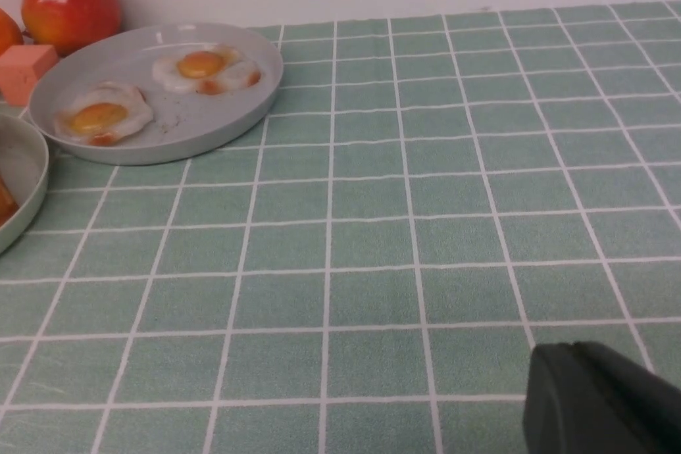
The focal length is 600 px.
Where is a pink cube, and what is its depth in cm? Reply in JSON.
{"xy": [25, 62], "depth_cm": 45.3}
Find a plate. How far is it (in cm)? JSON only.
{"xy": [198, 121], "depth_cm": 43.2}
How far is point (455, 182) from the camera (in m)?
0.367
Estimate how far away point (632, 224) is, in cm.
32.9
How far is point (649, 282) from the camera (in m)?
0.298
